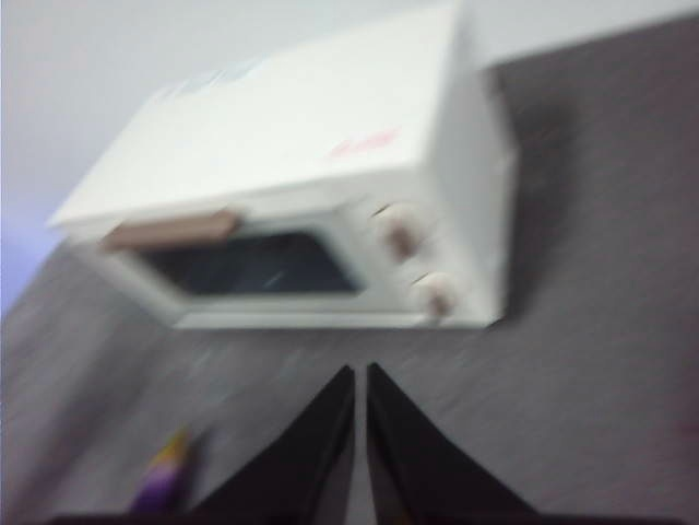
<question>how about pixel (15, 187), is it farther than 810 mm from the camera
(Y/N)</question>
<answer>Y</answer>
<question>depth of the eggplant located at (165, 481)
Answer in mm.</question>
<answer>437 mm</answer>
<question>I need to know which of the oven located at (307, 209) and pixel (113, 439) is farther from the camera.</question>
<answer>pixel (113, 439)</answer>
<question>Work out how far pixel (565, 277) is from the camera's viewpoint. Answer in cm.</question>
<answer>42.6 cm</answer>
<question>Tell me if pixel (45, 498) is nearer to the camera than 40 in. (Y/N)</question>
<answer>Y</answer>
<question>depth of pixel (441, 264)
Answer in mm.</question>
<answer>343 mm</answer>
